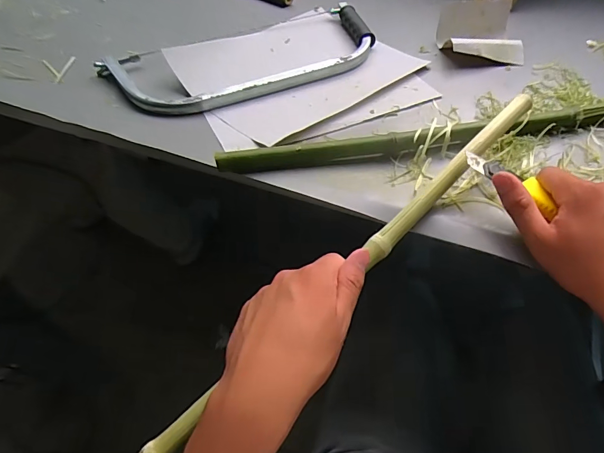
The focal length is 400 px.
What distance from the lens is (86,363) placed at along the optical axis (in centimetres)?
109.6

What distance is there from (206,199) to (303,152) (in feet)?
2.992

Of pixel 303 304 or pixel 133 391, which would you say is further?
pixel 133 391

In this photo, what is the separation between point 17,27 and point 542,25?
85.1 cm

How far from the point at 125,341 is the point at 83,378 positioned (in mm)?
130

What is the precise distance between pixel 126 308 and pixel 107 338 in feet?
0.288

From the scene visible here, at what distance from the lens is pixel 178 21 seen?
2.189 ft

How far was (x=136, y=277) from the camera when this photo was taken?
120.8 centimetres

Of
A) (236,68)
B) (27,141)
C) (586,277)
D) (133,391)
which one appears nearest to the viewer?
(586,277)

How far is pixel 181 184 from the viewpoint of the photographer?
46.14 inches

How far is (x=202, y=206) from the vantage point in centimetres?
126.4

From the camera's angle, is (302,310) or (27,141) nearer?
(302,310)

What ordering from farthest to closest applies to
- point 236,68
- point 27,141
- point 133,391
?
1. point 133,391
2. point 27,141
3. point 236,68

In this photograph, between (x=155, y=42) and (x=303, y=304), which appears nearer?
(x=303, y=304)

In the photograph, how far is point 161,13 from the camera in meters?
0.680

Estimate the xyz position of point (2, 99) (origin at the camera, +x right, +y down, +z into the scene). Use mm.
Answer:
(-344, -149, 516)

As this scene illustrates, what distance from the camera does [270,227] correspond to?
144.0 cm

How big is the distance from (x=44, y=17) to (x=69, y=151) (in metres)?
0.284

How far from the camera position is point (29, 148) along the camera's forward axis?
0.820 meters

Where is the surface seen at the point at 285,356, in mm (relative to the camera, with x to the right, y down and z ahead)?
(-9, 82, 258)

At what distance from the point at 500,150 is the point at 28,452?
1142 mm

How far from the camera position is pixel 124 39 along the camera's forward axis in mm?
632

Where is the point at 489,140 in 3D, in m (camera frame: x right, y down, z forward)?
(0.178, -0.081, 0.358)
